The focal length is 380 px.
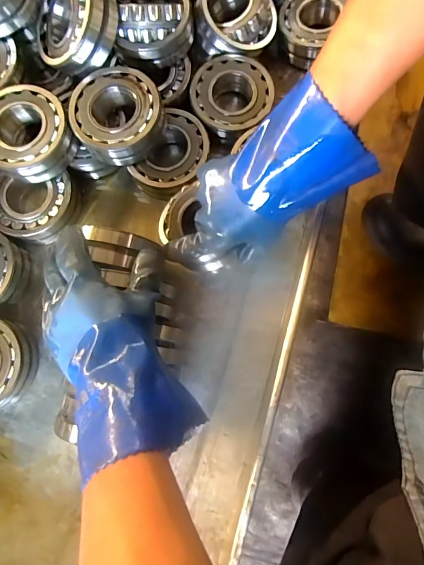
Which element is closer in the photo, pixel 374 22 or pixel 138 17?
pixel 374 22

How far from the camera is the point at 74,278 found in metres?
0.357

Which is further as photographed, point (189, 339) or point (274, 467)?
point (274, 467)

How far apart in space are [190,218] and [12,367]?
28.2 cm

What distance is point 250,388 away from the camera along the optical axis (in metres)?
0.475

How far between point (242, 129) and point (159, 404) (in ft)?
1.228

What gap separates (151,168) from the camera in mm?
494

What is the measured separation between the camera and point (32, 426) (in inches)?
19.48

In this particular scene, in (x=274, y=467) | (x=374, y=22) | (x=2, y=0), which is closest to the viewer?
(x=374, y=22)

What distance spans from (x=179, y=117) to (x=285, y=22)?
0.714 ft

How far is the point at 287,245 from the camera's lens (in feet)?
1.647

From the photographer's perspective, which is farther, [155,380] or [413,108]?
[413,108]

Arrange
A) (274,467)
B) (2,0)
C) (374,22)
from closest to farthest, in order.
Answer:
(374,22), (2,0), (274,467)

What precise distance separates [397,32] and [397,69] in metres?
0.027

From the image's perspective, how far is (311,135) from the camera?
1.018 ft

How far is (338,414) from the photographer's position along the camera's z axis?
0.601 meters

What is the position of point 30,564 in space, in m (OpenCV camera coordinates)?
(-0.212, 0.328, 0.468)

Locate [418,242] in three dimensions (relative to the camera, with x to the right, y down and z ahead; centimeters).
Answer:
(32.7, -6.3, 57.9)

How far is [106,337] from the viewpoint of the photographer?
0.325 m

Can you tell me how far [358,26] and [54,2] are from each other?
405 mm

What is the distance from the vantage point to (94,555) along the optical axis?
0.739 ft

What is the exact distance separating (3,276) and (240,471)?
0.381 metres

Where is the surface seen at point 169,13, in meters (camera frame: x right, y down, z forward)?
(-0.055, -0.348, 0.464)
